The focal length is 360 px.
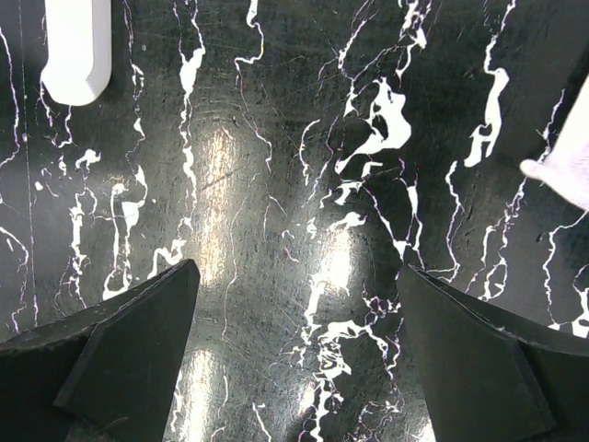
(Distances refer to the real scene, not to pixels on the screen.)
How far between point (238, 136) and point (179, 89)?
4.8 cm

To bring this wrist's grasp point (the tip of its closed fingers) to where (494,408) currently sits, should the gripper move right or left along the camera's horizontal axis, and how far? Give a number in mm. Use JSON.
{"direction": "right", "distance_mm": 43}

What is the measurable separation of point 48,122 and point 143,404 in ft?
0.793

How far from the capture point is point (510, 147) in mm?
197

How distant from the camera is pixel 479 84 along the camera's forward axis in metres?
0.192

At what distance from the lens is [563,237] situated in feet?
0.665

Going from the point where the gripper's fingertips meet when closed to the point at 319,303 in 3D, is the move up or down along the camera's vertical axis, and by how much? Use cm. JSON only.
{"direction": "down", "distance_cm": 3.4}

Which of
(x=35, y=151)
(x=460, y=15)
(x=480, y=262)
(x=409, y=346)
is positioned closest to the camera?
(x=460, y=15)

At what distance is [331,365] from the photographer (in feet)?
0.849

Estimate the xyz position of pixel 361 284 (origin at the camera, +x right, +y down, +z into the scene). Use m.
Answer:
(0.041, 0.039, 0.237)

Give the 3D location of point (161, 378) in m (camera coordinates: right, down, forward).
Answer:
(-0.043, 0.048, 0.112)

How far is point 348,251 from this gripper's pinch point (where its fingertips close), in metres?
0.090

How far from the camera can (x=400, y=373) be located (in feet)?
0.815

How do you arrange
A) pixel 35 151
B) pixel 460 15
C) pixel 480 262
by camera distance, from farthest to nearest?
pixel 35 151
pixel 480 262
pixel 460 15

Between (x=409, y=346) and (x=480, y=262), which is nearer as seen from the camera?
(x=480, y=262)

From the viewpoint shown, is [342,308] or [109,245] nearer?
[342,308]

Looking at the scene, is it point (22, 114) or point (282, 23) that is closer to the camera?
point (282, 23)

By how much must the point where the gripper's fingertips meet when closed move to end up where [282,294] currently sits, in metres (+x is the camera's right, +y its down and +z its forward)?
(-0.009, 0.029, 0.103)

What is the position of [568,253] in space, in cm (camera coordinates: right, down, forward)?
(15.5, 1.6, 20.4)

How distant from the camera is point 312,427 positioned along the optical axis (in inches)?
10.95

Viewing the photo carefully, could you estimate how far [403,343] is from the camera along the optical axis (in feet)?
0.794

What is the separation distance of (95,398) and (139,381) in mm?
21

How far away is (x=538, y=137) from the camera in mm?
192

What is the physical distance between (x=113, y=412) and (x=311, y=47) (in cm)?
19.6

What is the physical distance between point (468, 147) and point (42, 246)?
320 millimetres

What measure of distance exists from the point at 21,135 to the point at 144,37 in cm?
12.7

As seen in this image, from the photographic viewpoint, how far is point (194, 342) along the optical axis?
11.04 inches
